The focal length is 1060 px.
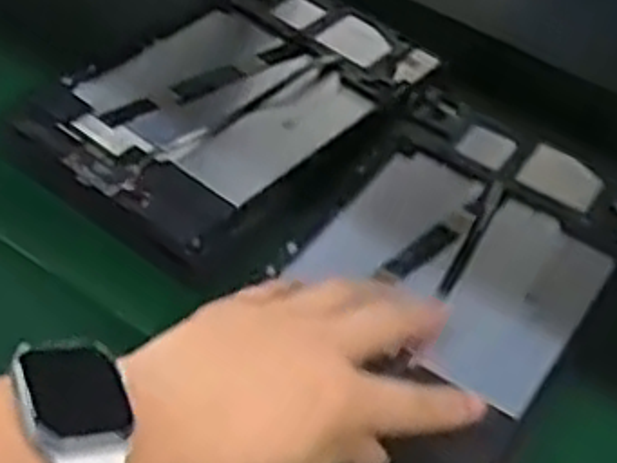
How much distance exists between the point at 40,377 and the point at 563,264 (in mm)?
294

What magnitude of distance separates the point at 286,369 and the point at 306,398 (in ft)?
0.046

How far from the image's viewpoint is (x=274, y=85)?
63.4cm

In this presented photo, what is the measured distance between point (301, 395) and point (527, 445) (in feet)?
0.408

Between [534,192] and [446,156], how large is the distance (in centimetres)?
5.3

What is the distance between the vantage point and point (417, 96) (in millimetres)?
627

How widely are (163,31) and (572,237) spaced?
0.903ft

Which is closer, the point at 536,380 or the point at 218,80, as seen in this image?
the point at 536,380

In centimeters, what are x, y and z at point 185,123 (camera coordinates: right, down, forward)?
(-7.0, -6.1, 59.8)

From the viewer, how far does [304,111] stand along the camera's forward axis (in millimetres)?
622

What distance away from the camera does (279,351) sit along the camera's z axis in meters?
0.426

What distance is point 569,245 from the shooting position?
568 mm

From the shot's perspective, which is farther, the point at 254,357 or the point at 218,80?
the point at 218,80

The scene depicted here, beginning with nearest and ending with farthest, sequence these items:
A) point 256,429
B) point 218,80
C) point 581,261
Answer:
point 256,429 < point 581,261 < point 218,80

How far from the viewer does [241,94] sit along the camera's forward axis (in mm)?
625

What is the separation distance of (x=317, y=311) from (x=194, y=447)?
8.6 cm

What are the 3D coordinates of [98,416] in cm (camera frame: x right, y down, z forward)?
(-7.2, 6.4, 36.0)

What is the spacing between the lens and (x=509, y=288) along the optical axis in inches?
21.39

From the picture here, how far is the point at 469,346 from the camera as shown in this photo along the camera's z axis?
51.5 centimetres

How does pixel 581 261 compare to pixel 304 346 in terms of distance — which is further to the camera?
pixel 581 261

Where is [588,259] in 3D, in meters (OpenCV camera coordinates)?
(0.142, 0.015, 0.560)

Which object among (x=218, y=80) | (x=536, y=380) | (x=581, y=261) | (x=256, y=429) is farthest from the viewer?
(x=218, y=80)

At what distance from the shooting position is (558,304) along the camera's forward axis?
0.539 meters
